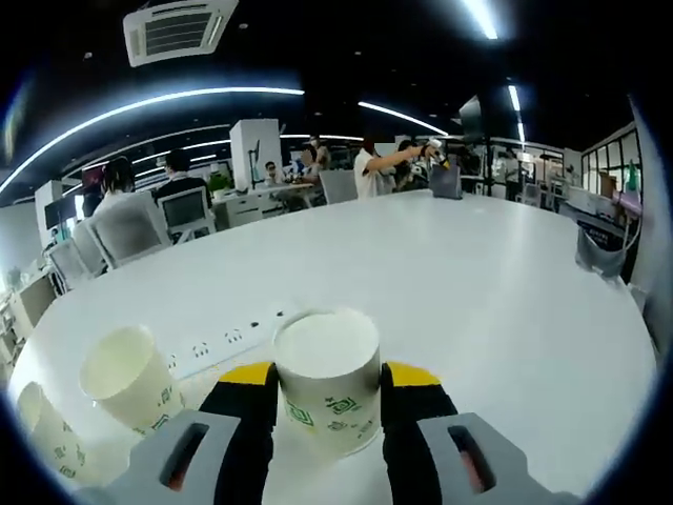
The z-distance from the camera to the white table located at column 484, row 284 is 27.6 centimeters.
Measured in 3D, the distance from the white power strip located at column 238, row 335 to the white table located at column 484, row 284 is 33.7 centimeters.
The scene depth at the white power strip located at column 238, row 335 is 22.3 centimeters.
The camera is separated from the spot at column 270, row 152 by 480.5 centimeters.
